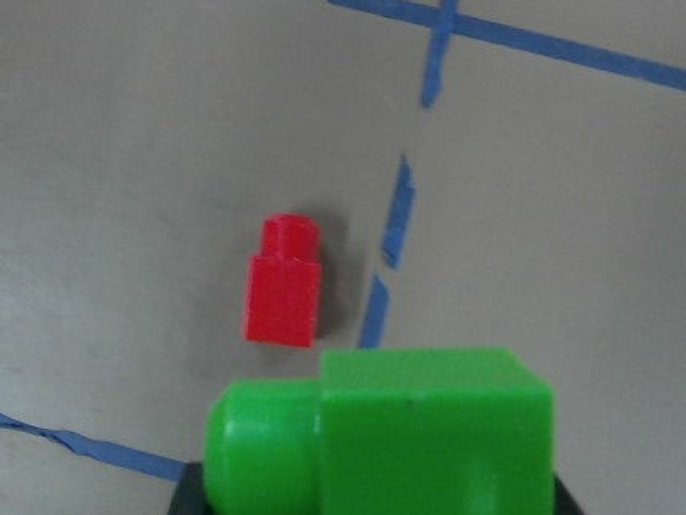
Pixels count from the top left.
### What distance is the surface at (518, 18) from the camera at? I need it in m.
approx. 0.355 metres

### Is the surface at (440, 194) in excess of 0.2 metres from the lens? (yes/no)
yes

### How far does the surface at (557, 282) lie from the point of view of this shot? I need it in m.
approx. 0.355 metres

### Tell me the distance from the camera to the surface at (208, 333). I need it in m.
approx. 0.355 metres

### checking depth order, the surface at (274, 477) or the surface at (627, 293) nearer the camera?
the surface at (274, 477)

### Tell me the distance from the camera to the surface at (51, 306). I need it in m.
approx. 0.355 metres

### Let me check the distance from the surface at (51, 306) to the surface at (440, 194). I need it in m.
approx. 0.194 metres

